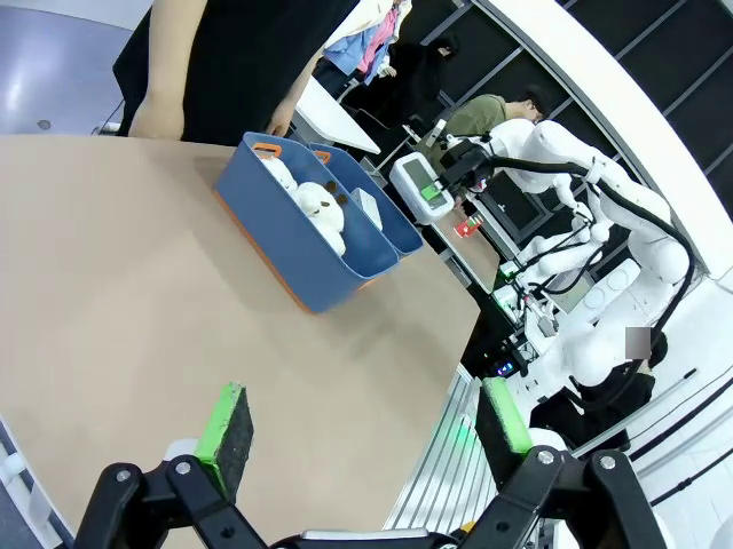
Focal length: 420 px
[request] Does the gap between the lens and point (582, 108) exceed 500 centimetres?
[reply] No
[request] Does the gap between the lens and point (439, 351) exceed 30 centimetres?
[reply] Yes
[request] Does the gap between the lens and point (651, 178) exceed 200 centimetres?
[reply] Yes
